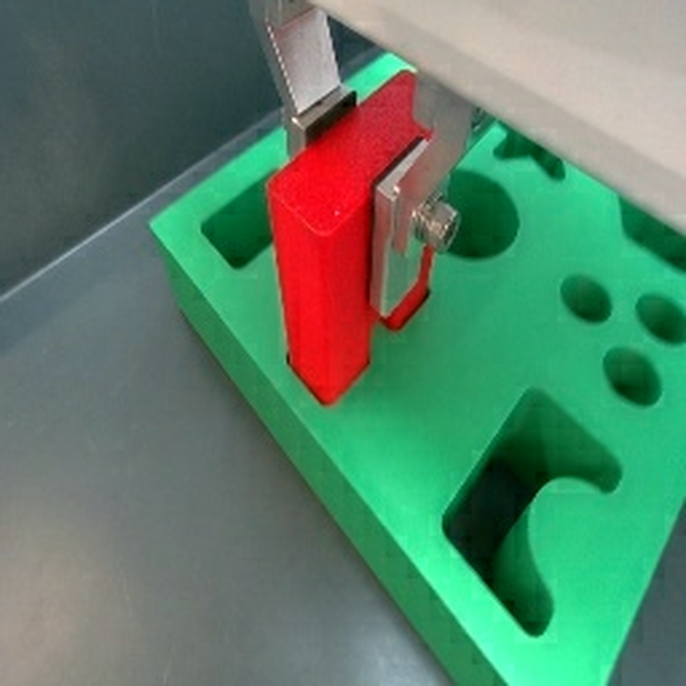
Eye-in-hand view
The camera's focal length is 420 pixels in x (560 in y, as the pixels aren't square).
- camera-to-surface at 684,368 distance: 17 cm.
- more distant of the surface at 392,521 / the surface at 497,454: The surface at 497,454.
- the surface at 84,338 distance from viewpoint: 24 cm.
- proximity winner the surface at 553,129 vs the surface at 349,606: The surface at 553,129.
